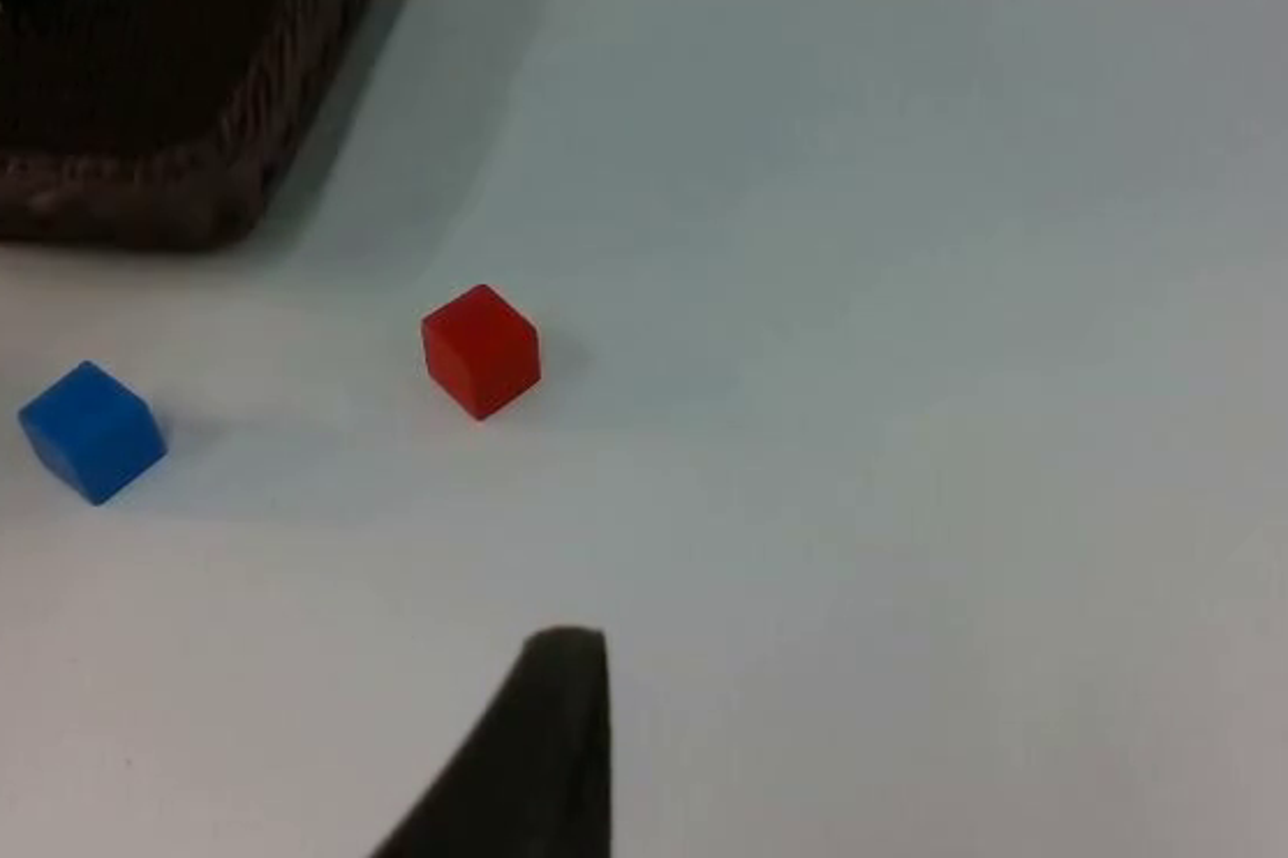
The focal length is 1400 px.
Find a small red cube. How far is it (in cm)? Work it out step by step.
Location: (479, 350)
Edge pixels: (439, 309), (524, 394)
Size in the image = √((524 − 439)² + (394 − 309)²) = 120 px
Actual size ≈ 4.3 cm
Depth = focal length × actual size ÷ size in the image = 1400 × 4.3 ÷ 120 = 50.2 cm
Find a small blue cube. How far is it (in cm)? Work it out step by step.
Location: (93, 429)
Edge pixels: (55, 381), (130, 481)
Size in the image = √((130 − 55)² + (481 − 381)²) = 125 px
Actual size ≈ 4.1 cm
Depth = focal length × actual size ÷ size in the image = 1400 × 4.1 ÷ 125 = 45.9 cm
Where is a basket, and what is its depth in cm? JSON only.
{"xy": [163, 26], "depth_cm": 63.4}
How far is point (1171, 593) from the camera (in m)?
0.444
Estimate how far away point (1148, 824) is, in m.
0.396
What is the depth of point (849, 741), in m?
0.414
